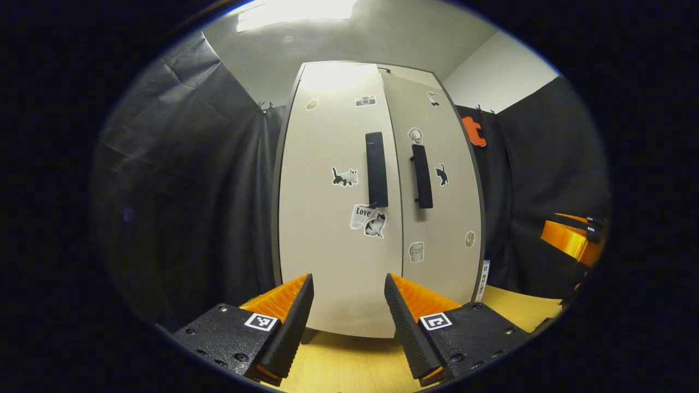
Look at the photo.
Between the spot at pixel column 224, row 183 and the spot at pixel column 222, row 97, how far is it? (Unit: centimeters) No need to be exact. approx 46 cm
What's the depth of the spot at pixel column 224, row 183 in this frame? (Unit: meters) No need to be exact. It's 0.59 m away.
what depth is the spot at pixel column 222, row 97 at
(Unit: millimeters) The depth is 502 mm.
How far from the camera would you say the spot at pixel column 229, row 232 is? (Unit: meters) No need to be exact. Around 0.58 m.
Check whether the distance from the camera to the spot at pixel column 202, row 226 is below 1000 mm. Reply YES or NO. YES.
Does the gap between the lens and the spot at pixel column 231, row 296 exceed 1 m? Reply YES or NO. NO.
